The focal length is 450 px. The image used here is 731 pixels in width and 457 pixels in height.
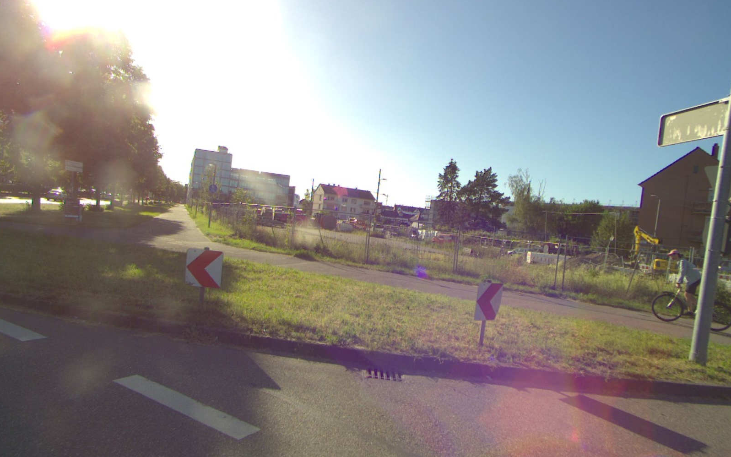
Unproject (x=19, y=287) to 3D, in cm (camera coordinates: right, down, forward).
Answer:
(-489, 80, 632)

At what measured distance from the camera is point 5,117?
2548 cm

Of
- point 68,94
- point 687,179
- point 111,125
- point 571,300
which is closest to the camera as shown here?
point 571,300

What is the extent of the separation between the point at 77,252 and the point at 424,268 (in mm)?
11273

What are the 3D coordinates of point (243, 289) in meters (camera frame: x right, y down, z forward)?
(-2.39, 1.15, 8.80)

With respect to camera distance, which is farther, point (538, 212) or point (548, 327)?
point (538, 212)

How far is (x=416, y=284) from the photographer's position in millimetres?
14059

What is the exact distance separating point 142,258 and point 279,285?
4.77 meters

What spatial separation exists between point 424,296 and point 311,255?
8210 millimetres

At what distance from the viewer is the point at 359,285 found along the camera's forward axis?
11.5 meters

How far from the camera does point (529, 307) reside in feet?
40.1

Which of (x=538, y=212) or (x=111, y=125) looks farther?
(x=538, y=212)

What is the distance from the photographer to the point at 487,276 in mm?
15364

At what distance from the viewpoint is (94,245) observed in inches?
538

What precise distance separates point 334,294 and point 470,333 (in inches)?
130

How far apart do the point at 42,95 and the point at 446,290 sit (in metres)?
20.1

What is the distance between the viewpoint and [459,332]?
6995mm

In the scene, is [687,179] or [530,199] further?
[530,199]

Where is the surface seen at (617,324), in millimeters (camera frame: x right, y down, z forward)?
(6179, 2269, 11091)

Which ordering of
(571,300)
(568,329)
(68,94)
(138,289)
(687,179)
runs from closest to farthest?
(138,289) < (568,329) < (571,300) < (68,94) < (687,179)

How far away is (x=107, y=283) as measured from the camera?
7.35 meters

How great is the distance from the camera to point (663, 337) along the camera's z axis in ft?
30.3

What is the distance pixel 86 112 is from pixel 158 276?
16305mm
